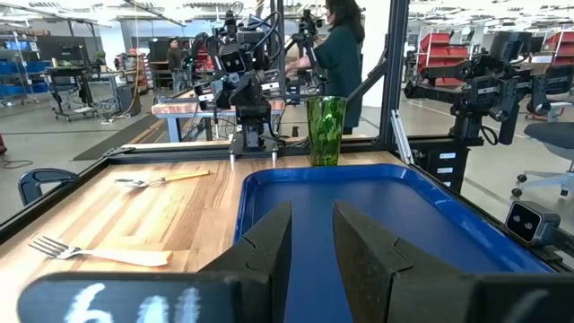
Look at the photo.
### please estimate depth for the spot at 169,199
about 549 mm

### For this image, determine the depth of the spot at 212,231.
about 448 mm

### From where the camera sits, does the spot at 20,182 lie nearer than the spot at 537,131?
yes

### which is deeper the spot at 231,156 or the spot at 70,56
the spot at 70,56

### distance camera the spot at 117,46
about 4788 mm

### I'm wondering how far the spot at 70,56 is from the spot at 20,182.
about 5474 mm

